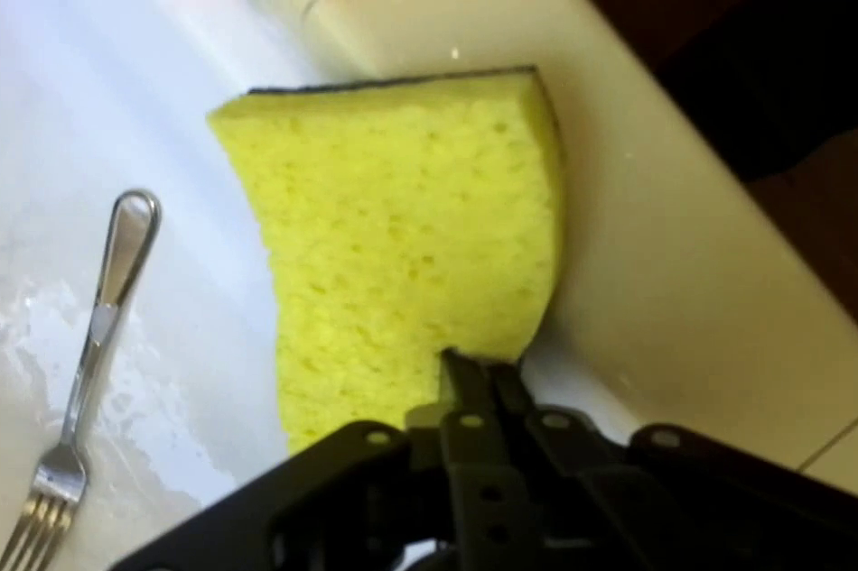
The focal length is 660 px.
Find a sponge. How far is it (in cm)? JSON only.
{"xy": [397, 172], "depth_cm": 14.3}
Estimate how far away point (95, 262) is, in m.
0.340
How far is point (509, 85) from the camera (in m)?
0.134
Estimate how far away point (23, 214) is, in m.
0.340
